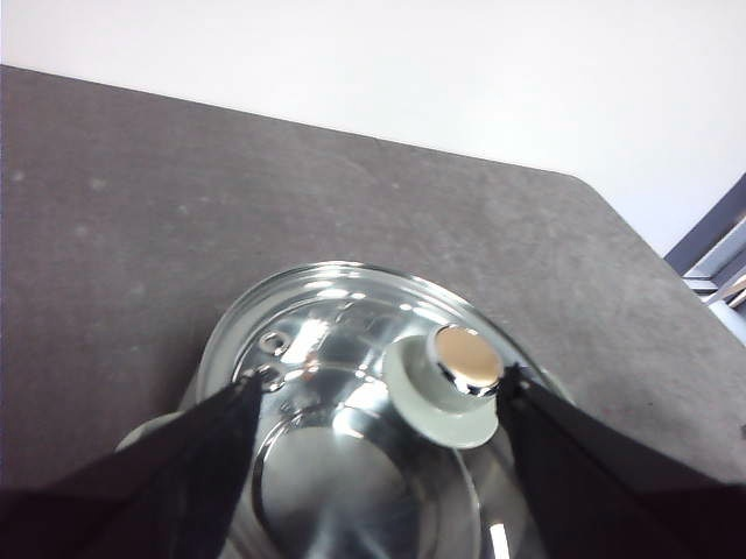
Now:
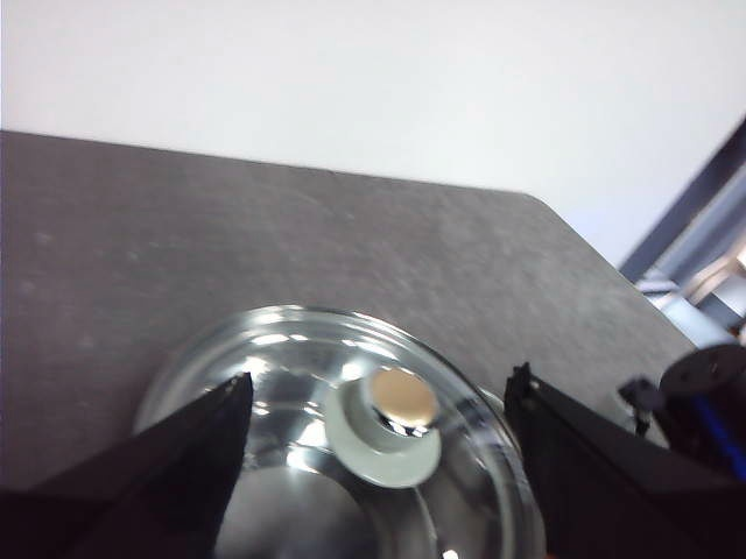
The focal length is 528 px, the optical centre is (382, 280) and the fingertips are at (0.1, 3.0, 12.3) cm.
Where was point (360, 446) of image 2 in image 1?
[421, 402]
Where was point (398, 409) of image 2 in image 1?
[463, 367]
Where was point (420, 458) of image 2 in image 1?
[477, 421]
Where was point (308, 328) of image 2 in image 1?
[364, 287]
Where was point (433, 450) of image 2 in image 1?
[491, 414]
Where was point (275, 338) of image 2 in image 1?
[332, 294]
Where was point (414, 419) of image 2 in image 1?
[479, 378]
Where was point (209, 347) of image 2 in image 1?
[269, 297]
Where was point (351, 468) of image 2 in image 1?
[411, 422]
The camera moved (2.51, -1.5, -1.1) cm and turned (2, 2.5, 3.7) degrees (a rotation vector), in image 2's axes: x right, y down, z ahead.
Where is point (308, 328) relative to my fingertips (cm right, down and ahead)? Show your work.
In image 1: (364, 287)
Lens distortion: small
Without the rotation = (364, 287) rotated by (-2, -2.5, -3.7) degrees = (342, 307)
Disparity in x = 342 - 308 = 34 px
Pixels from centre = 342 - 382 = -40 px
Depth = (focal length · move right - pixels from centre · move ahead) / disparity = (528 · 2.51 - (-40) · (-1.1)) / 34 = (1325.28 - 44) / 34 = 1281.28 / 34 = 37.7 cm
Right of the camera = (x - centre x) · depth / focal length = (308 - 382) · 37.7 / 528 = -5.3 cm
Down from the camera = (y - centre y) · depth / focal length = (328 - 280) · 37.7 / 528 = 3.4 cm
Offset = (right, down, depth) - fingertips = (-5.3, 3.4, 37.7) - (0.1, 3.0, 12.3) = (-5.4, 0.4, 25.4) cm
Between the fingers? no
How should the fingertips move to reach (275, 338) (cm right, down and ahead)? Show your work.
In image 1: (332, 294)
Lens distortion: small
Without the rotation = (332, 294) rotated by (-2, -2.5, -3.7) degrees = (310, 317)
Disparity in x = 310 - 275 = 35 px
Pixels from centre = 310 - 382 = -72 px
Depth = (focal length · move right - pixels from centre · move ahead) / disparity = (528 · 2.51 - (-72) · (-1.1)) / 35 = (1325.28 - 79.2) / 35 = 1246.08 / 35 = 35.6 cm
Right of the camera = (x - centre x) · depth / focal length = (275 - 382) · 35.6 / 528 = -7.2 cm
Down from the camera = (y - centre y) · depth / focal length = (338 - 280) · 35.6 / 528 = 3.9 cm
Offset = (right, down, depth) - fingertips = (-7.2, 3.9, 35.6) - (0.1, 3.0, 12.3) = (-7.3, 0.9, 23.3) cm
Between the fingers? no
